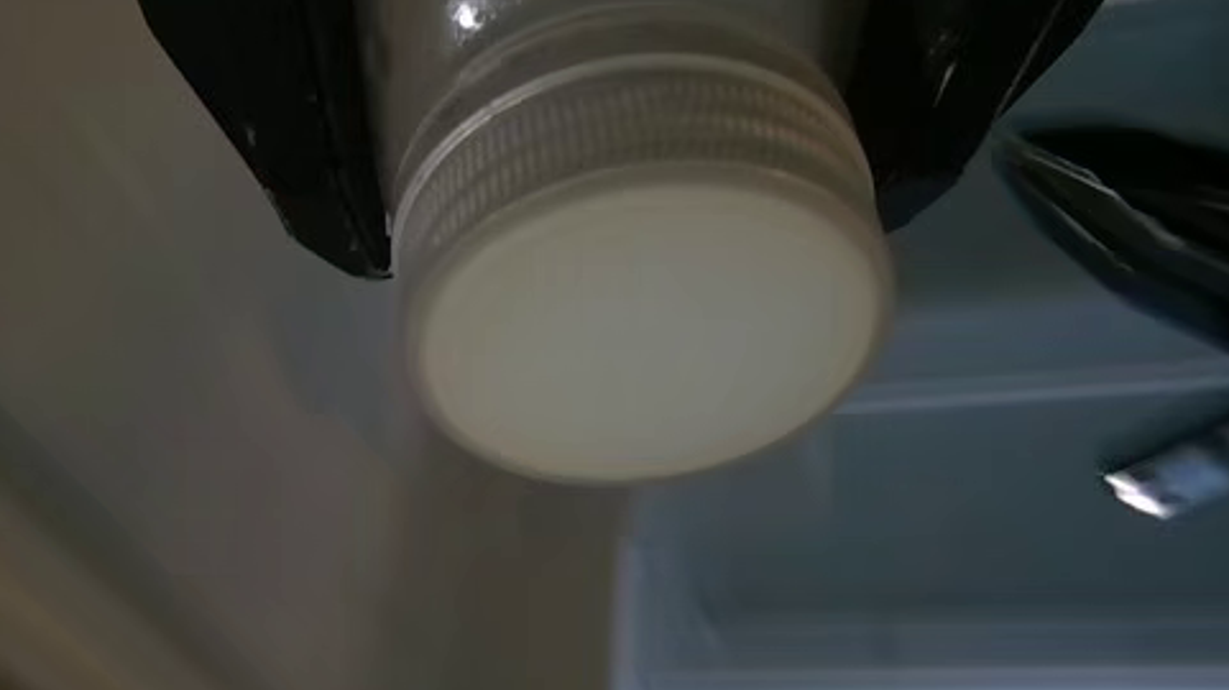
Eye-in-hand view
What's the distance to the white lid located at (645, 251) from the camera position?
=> Maybe 6.5 cm.
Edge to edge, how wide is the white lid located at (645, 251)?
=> Around 3.2 cm, I'd say.
